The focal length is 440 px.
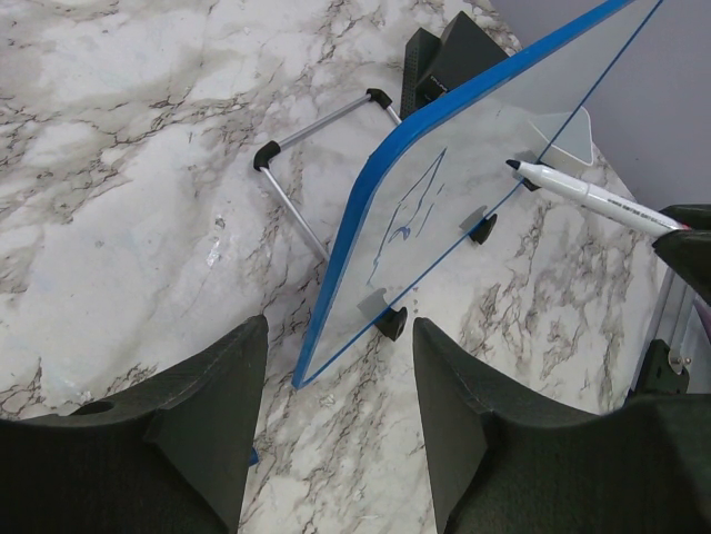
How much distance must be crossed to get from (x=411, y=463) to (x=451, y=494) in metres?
0.260

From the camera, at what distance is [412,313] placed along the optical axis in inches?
14.24

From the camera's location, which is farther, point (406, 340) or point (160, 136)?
point (406, 340)

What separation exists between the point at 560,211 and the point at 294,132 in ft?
1.055

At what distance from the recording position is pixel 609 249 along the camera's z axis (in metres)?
0.528

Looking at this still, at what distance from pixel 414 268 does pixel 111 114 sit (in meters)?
0.224

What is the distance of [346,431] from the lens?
30.9cm

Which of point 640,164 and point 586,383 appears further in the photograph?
point 640,164

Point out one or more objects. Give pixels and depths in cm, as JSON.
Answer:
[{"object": "white marker", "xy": [589, 195], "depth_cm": 17.6}]

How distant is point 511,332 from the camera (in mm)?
412

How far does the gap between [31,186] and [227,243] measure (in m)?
0.115

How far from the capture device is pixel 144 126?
290mm

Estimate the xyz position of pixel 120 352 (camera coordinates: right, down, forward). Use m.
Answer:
(-0.139, 0.046, 0.252)

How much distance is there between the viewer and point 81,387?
0.239m

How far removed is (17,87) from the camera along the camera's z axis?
0.259 m

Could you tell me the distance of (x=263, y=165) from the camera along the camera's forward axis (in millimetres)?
319

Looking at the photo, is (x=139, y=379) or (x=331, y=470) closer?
(x=139, y=379)

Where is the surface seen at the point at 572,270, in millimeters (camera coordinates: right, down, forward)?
(237, -2, 482)
